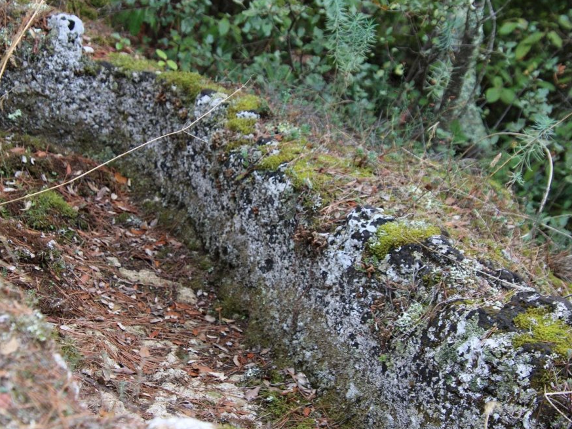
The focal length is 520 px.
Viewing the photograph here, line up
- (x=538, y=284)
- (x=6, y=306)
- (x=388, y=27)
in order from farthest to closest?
(x=388, y=27) > (x=538, y=284) > (x=6, y=306)

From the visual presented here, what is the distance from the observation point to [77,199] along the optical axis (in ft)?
12.6

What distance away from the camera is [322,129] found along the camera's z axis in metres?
4.32

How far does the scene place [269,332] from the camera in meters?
3.33

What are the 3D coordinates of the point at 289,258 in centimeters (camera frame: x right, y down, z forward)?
(2, 28, 333)

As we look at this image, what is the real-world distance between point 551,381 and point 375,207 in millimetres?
1301

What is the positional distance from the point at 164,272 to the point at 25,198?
1.07 m

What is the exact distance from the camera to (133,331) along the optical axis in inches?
125

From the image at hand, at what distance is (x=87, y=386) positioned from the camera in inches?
101

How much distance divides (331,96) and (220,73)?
1.17m

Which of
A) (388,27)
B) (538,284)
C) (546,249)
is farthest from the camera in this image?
(388,27)

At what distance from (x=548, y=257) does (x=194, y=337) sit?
2645mm

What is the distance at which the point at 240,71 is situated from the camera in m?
5.18

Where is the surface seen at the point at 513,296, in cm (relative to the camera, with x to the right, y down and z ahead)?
(113, 41, 270)

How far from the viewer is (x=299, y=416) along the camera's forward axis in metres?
2.85

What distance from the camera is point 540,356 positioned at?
2.36 meters

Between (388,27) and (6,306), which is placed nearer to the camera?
(6,306)

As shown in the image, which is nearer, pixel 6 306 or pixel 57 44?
pixel 6 306

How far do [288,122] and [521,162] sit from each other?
166 cm

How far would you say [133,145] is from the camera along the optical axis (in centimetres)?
444

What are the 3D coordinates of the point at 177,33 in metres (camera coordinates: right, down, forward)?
(-1.09, -1.82, 5.17)

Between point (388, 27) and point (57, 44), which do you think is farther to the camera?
point (388, 27)

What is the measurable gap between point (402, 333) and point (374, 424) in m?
0.49
